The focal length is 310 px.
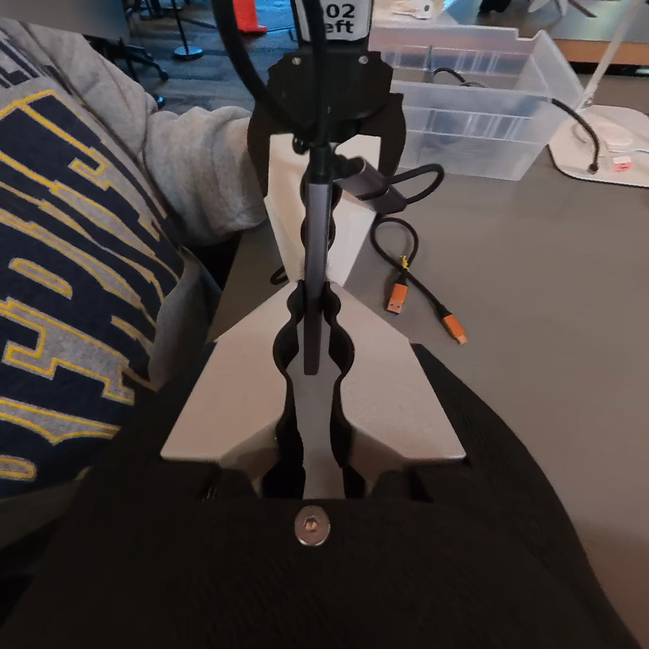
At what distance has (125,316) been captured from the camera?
0.650 feet

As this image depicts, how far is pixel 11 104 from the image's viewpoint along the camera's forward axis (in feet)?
0.54

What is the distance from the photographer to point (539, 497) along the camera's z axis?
2.37 inches

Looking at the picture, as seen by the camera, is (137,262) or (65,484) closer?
(65,484)

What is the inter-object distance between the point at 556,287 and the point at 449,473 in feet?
1.06

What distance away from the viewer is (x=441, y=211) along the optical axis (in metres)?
0.36

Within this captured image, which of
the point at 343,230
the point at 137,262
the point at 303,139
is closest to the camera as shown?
the point at 303,139

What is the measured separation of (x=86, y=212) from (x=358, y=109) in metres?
0.18

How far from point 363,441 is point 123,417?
0.612ft

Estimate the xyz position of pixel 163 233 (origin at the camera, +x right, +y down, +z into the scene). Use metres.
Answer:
(-0.140, -0.079, 0.260)

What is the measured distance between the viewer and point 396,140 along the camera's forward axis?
6.63 inches

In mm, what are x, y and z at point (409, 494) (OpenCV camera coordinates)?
(16, 32, 61)

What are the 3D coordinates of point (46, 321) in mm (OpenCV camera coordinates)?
(-144, -2, 155)

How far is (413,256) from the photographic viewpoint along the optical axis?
1.025 feet

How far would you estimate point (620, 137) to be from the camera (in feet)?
1.44

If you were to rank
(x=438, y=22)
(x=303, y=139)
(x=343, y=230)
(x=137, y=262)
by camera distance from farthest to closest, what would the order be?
(x=438, y=22)
(x=137, y=262)
(x=343, y=230)
(x=303, y=139)

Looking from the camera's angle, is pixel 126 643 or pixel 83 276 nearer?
pixel 126 643

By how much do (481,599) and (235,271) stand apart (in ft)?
0.98

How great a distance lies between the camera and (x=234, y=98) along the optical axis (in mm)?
2037

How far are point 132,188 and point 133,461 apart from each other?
24.1 centimetres

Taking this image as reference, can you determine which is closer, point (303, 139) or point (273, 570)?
point (273, 570)

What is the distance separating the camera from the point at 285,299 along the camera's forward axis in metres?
0.12

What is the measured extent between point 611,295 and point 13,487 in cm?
46.5
